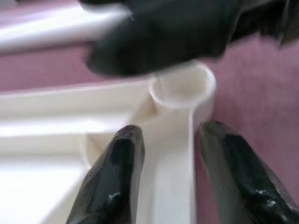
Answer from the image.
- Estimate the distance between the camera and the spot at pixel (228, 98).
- 19.4 centimeters
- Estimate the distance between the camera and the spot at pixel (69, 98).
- 22.1 centimeters
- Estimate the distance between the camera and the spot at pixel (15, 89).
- 30.8 centimeters
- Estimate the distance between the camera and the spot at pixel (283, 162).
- 14.5 centimeters
